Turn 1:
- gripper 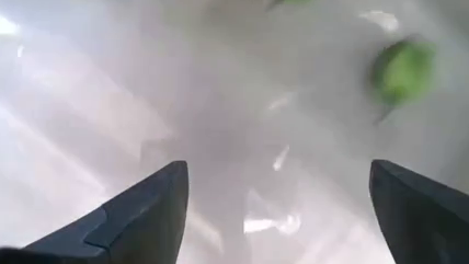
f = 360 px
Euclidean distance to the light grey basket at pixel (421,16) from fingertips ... 6.5 inches
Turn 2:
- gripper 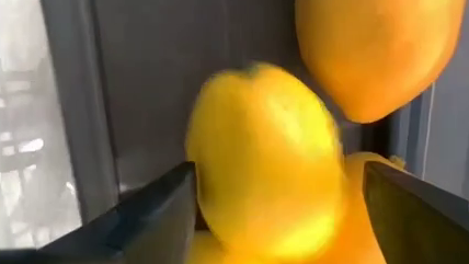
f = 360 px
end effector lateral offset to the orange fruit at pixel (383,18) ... 1.1 inches to the right
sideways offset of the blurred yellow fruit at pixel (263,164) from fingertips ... 0.3 inches to the left
